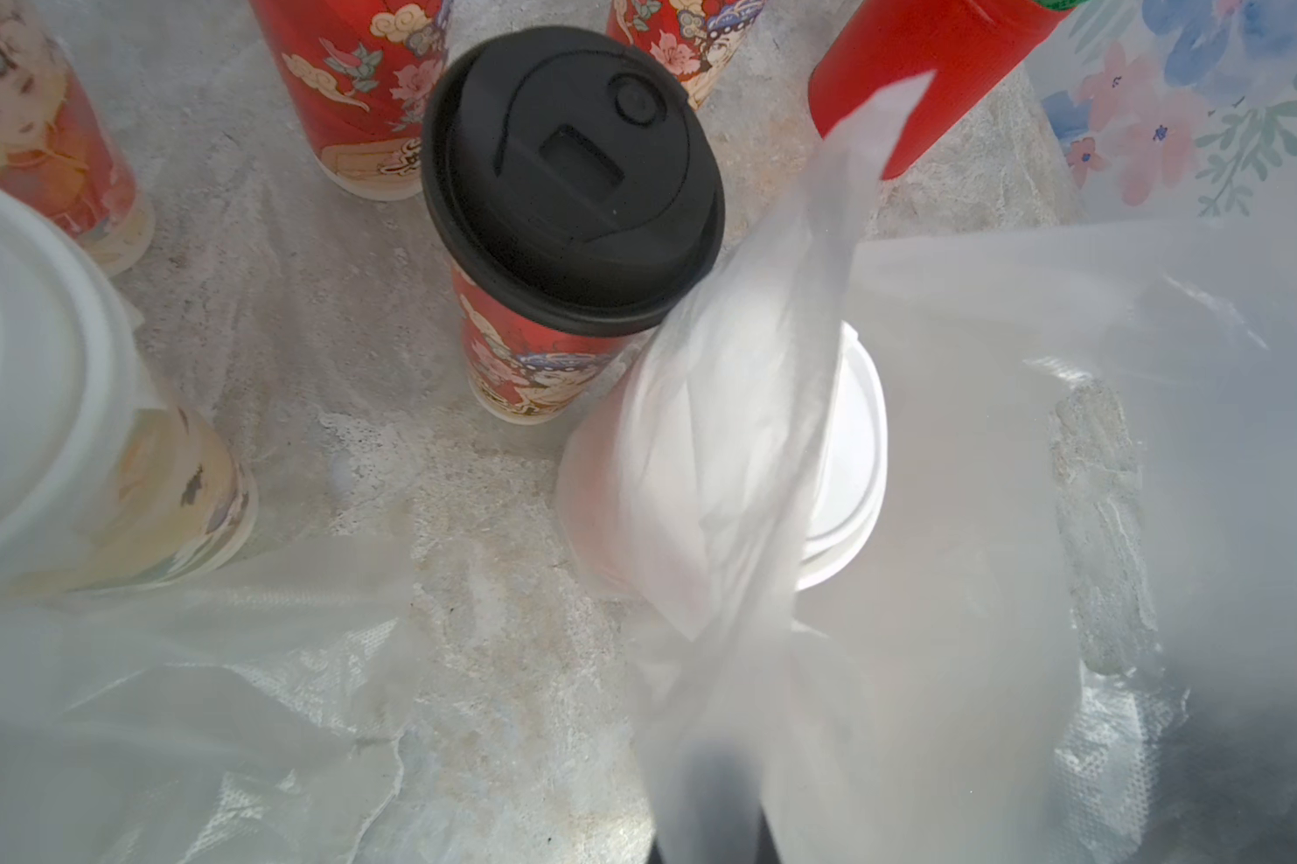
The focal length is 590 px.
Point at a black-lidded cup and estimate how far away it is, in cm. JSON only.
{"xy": [574, 182], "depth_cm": 15.8}
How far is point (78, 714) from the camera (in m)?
0.224
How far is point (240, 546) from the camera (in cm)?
25.0
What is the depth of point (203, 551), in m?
0.214
